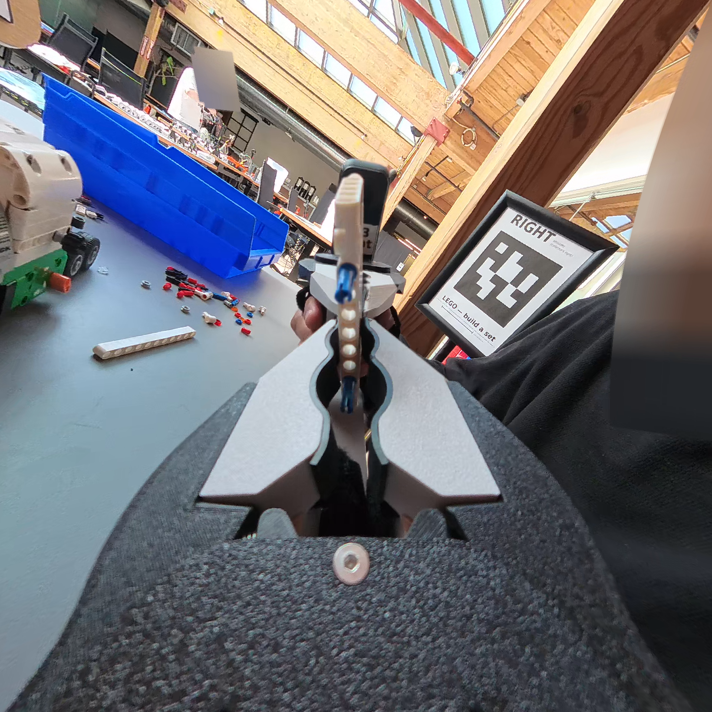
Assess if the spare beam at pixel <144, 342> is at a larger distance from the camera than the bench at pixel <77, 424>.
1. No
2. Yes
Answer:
2.
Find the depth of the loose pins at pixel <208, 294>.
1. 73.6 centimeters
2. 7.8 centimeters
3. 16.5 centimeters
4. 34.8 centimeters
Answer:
4.
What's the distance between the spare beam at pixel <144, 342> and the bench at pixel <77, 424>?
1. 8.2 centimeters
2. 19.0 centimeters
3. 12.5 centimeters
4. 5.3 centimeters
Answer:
1.
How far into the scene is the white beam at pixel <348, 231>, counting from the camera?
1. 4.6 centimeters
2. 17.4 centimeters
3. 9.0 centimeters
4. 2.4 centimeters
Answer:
3.
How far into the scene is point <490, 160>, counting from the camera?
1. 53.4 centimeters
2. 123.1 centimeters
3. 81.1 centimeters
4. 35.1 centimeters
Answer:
3.
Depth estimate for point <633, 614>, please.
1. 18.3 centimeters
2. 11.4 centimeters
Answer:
1.
